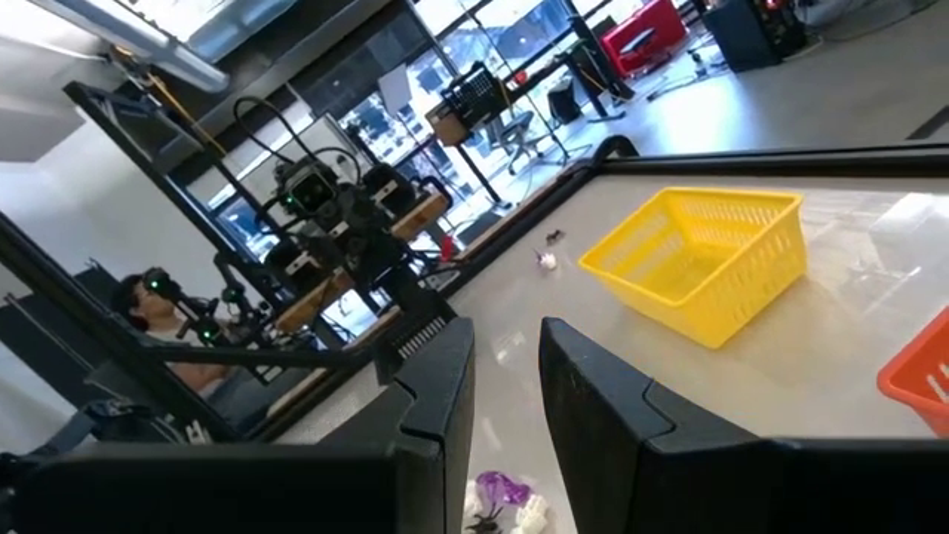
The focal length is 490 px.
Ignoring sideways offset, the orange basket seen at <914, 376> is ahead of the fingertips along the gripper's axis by 5.8 centimetres.
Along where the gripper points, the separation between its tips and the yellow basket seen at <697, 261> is 29.2 centimetres.
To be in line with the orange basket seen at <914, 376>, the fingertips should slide 15.5 centimetres right.
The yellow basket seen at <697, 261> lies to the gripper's right.
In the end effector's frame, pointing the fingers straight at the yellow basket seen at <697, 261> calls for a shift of 18.2 centimetres right and 8.7 centimetres down.
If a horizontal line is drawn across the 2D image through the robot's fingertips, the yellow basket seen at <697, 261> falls above it.
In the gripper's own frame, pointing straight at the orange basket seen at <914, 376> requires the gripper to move down.
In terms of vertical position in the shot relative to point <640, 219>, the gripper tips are further down.
